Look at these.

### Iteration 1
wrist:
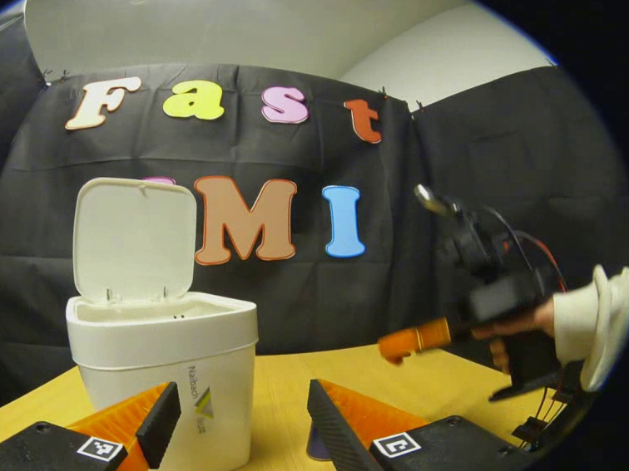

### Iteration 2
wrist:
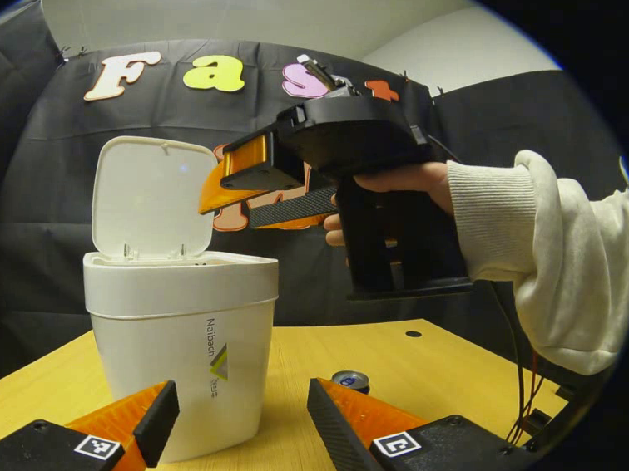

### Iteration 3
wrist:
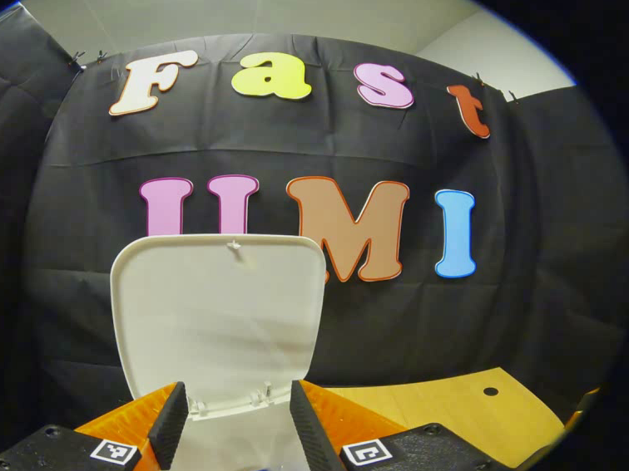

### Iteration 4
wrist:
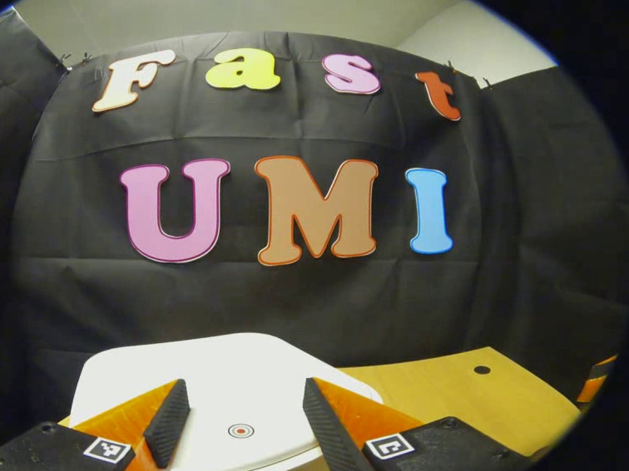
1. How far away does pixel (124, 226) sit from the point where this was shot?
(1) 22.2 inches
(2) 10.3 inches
1
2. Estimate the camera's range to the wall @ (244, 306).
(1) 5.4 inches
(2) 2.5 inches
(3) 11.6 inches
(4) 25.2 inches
4
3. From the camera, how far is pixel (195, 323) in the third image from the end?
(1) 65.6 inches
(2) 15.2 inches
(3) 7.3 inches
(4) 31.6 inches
3
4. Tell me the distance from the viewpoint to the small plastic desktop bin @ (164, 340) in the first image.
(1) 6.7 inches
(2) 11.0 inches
1
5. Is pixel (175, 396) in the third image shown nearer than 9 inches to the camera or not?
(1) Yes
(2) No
1
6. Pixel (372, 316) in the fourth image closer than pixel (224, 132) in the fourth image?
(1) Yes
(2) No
2
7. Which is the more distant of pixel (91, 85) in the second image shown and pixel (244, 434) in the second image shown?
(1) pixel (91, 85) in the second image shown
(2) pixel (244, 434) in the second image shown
1
